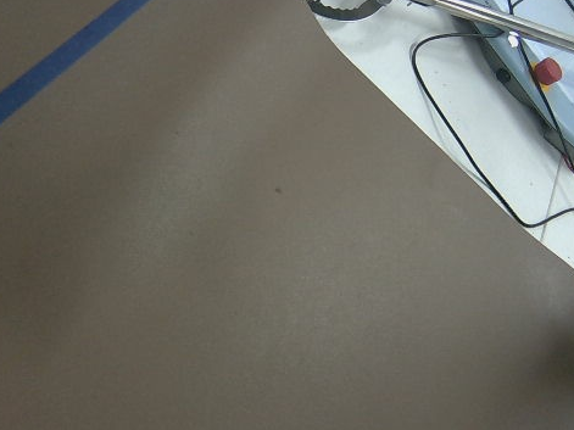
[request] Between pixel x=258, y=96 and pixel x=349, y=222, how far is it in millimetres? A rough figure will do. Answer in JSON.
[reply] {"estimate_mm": 86}
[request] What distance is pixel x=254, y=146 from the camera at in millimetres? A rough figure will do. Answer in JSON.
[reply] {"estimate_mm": 301}
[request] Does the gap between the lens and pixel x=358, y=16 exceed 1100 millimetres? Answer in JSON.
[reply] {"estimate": false}
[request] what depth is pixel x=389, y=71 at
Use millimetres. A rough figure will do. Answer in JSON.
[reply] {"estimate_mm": 550}
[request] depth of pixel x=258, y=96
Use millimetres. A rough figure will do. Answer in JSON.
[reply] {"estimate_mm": 314}
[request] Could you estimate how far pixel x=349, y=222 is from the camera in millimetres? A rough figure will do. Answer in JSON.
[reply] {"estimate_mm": 320}
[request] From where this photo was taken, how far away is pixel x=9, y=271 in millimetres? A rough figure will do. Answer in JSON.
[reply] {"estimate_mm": 217}
